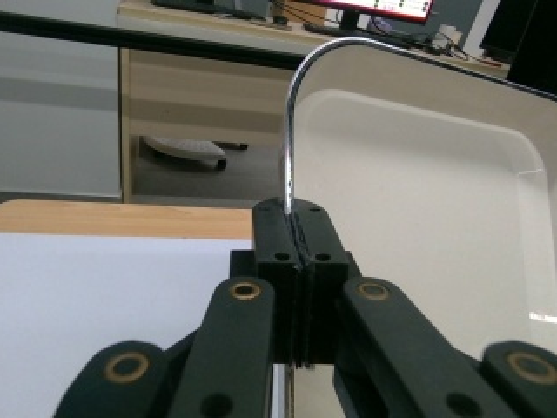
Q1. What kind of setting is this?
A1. It looks like an indoor office or lab, with desks and a lit screen in the background.

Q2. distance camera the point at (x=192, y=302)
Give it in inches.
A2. The scene depth at the point at (x=192, y=302) is 12.1 in.

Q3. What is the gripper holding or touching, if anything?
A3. It is gripping the dark, shiny rim of a white tray-like container.

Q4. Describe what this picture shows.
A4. A black robotic gripper is closed on the metallic-looking rim of a white tray-like container, with a wooden-edged table below and a desk with a lit screen in the background.

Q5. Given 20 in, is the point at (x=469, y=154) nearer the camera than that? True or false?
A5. True.

